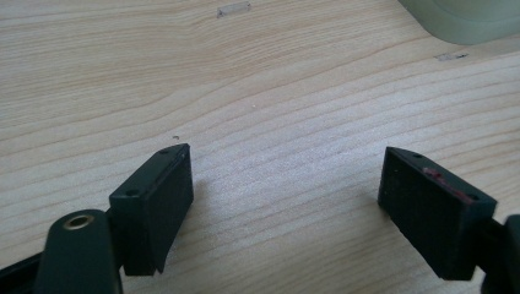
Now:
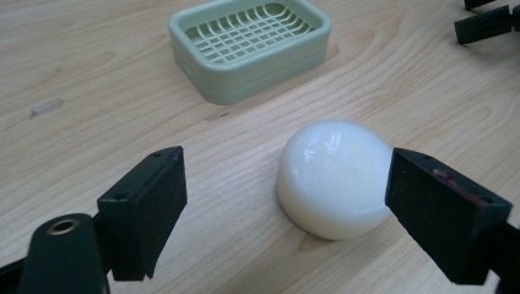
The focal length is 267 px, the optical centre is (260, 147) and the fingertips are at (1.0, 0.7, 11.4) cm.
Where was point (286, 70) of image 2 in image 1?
out of view
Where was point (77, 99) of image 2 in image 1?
[267, 6]
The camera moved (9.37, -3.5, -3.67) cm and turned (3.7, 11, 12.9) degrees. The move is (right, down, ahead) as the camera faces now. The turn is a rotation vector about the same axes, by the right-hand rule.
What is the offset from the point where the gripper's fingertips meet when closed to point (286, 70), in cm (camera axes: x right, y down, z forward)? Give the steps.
In image 1: out of view, so can't triangulate
Depth ~ 21.6 cm
Right of the camera = (x - centre x) * depth / focal length = (286 - 260) * 21.6 / 267 = 2.1 cm
Down from the camera = (y - centre y) * depth / focal length = (70 - 147) * 21.6 / 267 = -6.2 cm
Offset = (right, down, depth) - fingertips = (2.1, -6.2, 21.6) - (1.0, 0.7, 11.4) = (1.1, -6.9, 10.2) cm
Between the fingers? no
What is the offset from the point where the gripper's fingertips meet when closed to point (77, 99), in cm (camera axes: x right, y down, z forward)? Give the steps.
In image 1: (267, 6)
Lens distortion: small
Corrected for the turn = (267, 6) rotated by (-3.7, -11, -12.9) degrees = (187, 32)
Disparity in x = 187 - 77 = 110 px
Pixels from centre = 187 - 260 = -73 px
Depth = (focal length * move right - pixels from centre * move ahead) / disparity = (267 * 9.37 - (-73) * (-3.67)) / 110 = (2501.79 - 267.91) / 110 = 2233.88 / 110 = 20.3 cm
Right of the camera = (x - centre x) * depth / focal length = (77 - 260) * 20.3 / 267 = -13.9 cm
Down from the camera = (y - centre y) * depth / focal length = (99 - 147) * 20.3 / 267 = -3.6 cm
Offset = (right, down, depth) - fingertips = (-13.9, -3.6, 20.3) - (1.0, 0.7, 11.4) = (-14.9, -4.3, 8.9) cm
Between the fingers? no
